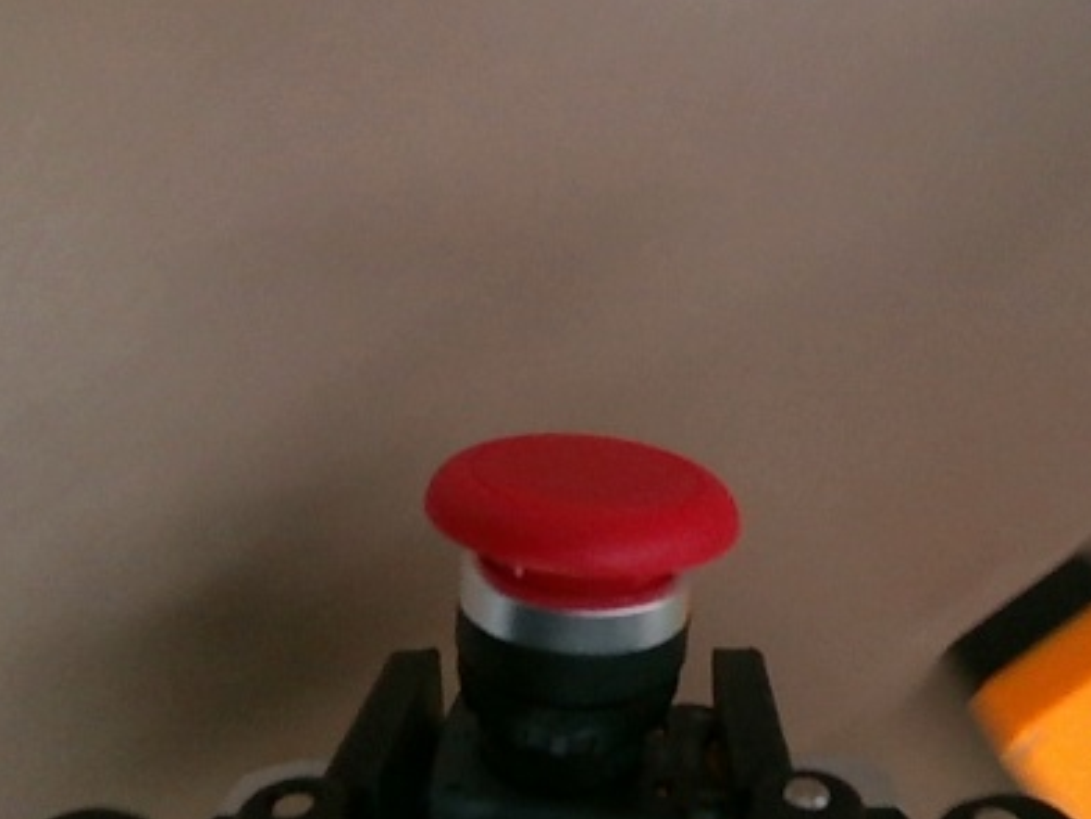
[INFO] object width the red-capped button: 3.8cm
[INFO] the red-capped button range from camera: 12.6cm
